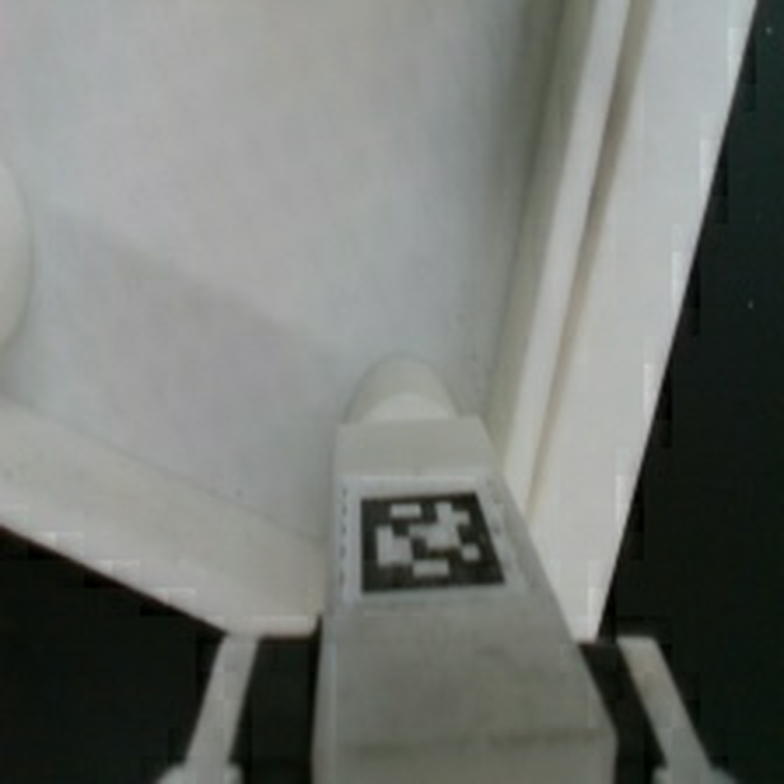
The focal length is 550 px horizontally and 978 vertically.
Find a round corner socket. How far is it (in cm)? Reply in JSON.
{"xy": [397, 390], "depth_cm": 14.0}
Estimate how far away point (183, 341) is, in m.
0.142
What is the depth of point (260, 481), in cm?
14.8
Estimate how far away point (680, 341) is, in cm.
15.2
